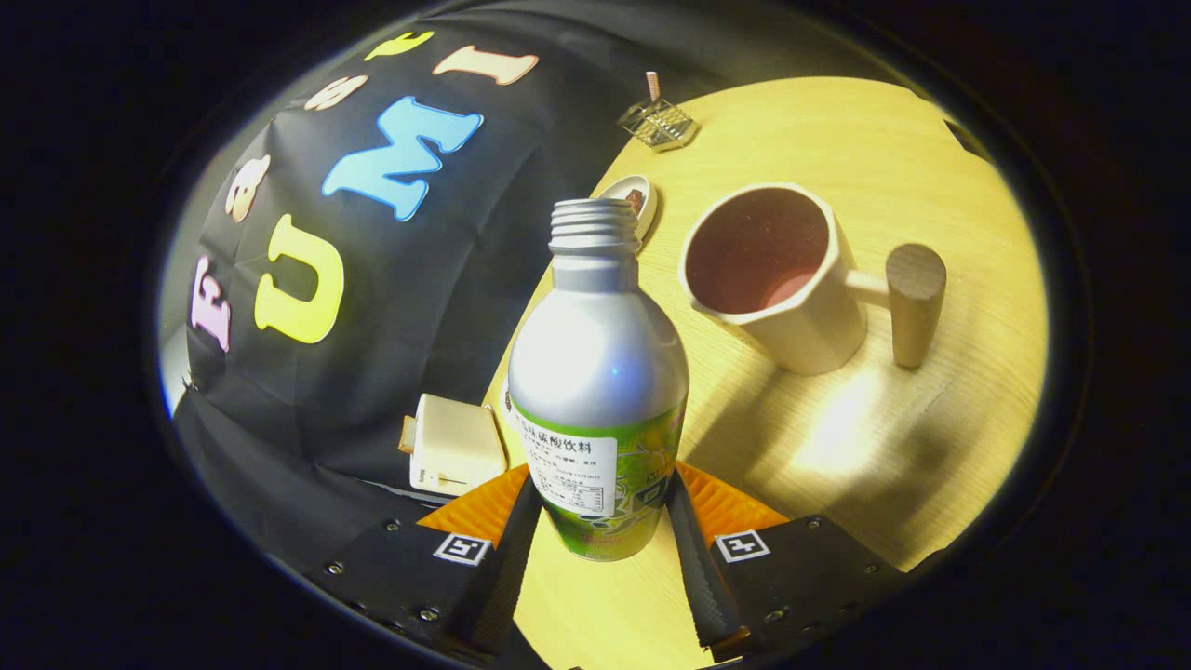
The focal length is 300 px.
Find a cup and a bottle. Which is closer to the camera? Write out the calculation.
Cup: at (770, 277), depth: about 18.1 cm
Bottle: at (597, 361), depth: about 8.2 cm
Compare the depths: 8.2 < 18.1
Answer: bottle
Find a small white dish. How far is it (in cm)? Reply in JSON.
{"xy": [635, 182], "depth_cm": 41.3}
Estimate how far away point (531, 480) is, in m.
0.126
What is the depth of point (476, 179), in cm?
54.7
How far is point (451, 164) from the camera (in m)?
0.505
